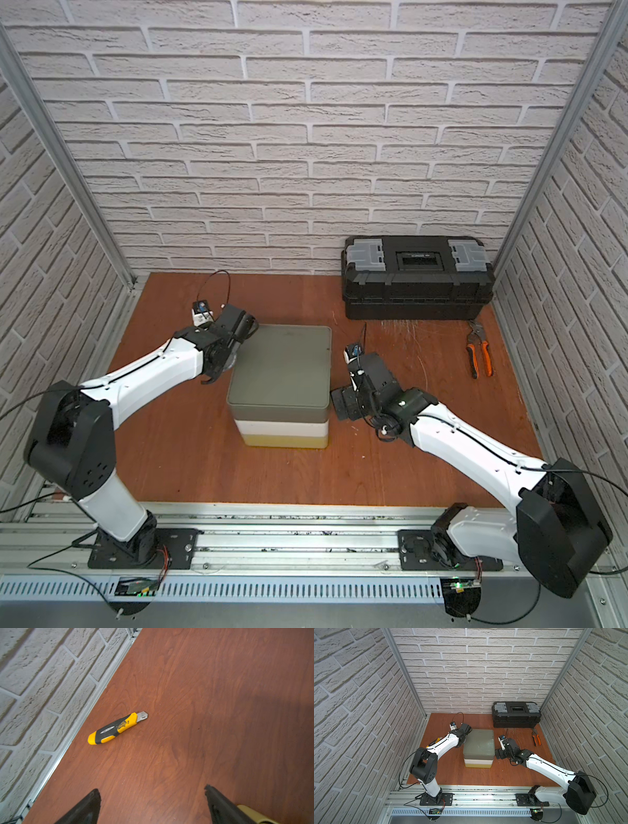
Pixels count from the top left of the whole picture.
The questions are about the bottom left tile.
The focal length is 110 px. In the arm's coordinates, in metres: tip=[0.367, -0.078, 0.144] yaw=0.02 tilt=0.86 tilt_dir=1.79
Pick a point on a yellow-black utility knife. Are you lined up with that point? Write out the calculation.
Yellow-black utility knife: pixel (117, 728)
Going straight down, the gripper lands at: (170, 781)
Offset right in the picture ≈ -0.121 m
Offset up in the picture ≈ 0.110 m
Picture right, in the arm's axes = (cos(yaw), sin(yaw)) = (cos(0.02), sin(0.02)) = (1.000, 0.020)
Picture up, in the arm's axes = (-sin(yaw), cos(yaw)) = (-0.020, 1.000)
Move = offset right × picture right + offset up × picture up = -0.121 × (1.000, 0.020) + 0.110 × (-0.020, 1.000) = (-0.123, 0.108) m
Goal = tip + move = (0.367, -0.078) + (-0.123, 0.108) = (0.244, 0.030) m
Distance to move = √((-0.123)² + 0.108²) = 0.164 m
Lined up (within 0.02 m)? 0.164 ≥ 0.02, so no
